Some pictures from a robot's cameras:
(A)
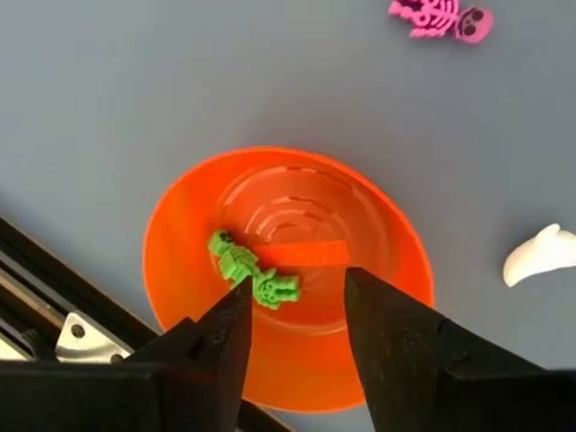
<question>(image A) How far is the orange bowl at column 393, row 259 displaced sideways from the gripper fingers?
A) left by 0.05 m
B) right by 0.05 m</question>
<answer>B) right by 0.05 m</answer>
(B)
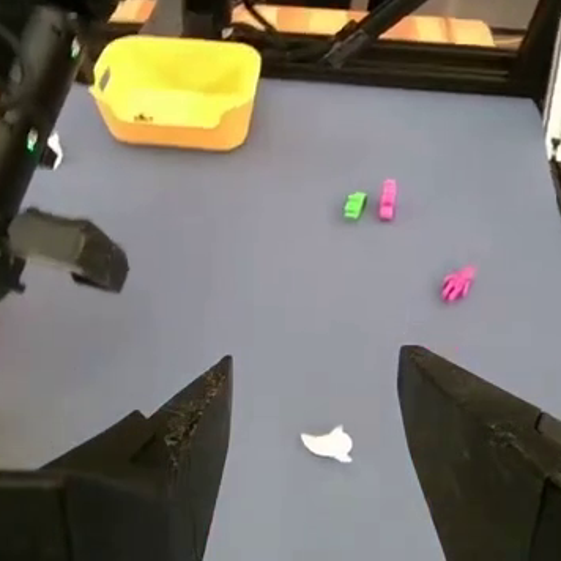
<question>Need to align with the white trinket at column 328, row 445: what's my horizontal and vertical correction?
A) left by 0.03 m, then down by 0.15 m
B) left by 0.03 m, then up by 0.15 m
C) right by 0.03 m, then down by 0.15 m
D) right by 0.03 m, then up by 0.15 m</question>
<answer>C) right by 0.03 m, then down by 0.15 m</answer>
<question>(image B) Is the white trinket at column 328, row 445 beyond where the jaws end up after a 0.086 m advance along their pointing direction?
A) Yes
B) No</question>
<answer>A) Yes</answer>
